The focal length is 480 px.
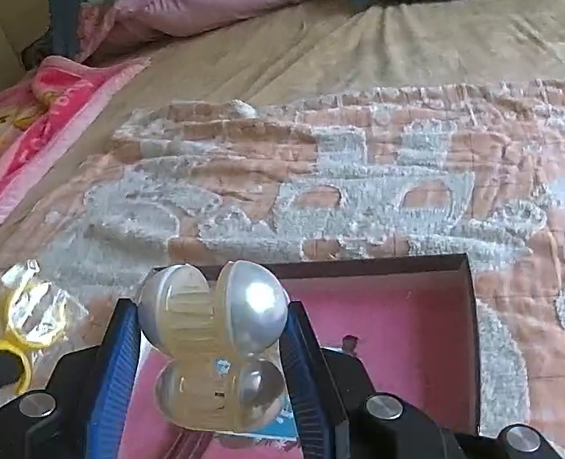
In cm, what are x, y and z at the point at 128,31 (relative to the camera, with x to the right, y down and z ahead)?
(-43.5, -57.2, 124.6)

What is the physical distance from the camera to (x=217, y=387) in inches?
4.50

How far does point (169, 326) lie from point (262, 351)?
0.91 inches

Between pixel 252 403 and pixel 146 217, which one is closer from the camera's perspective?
pixel 252 403

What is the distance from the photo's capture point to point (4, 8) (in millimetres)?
2340

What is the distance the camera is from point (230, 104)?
0.765 m

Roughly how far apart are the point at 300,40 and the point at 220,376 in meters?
1.018

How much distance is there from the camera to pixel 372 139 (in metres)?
0.615

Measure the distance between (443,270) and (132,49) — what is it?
123.4cm

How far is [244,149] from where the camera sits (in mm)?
675

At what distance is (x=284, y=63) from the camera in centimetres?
91.4

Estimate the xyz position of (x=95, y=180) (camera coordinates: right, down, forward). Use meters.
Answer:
(-0.302, -0.078, 0.733)

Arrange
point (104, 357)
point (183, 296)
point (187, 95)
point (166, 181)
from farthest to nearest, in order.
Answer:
point (187, 95)
point (166, 181)
point (183, 296)
point (104, 357)

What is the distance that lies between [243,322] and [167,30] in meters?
1.326

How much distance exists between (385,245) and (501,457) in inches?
15.13

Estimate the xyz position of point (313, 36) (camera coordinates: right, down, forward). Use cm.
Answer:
(7.9, -43.0, 101.5)

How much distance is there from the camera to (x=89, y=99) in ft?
3.397

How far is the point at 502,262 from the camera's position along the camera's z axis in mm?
406

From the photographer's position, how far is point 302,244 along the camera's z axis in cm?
48.1

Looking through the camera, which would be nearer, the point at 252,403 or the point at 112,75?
the point at 252,403

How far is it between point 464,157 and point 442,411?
326mm

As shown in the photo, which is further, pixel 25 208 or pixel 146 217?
pixel 25 208

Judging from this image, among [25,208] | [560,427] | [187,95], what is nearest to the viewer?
[560,427]
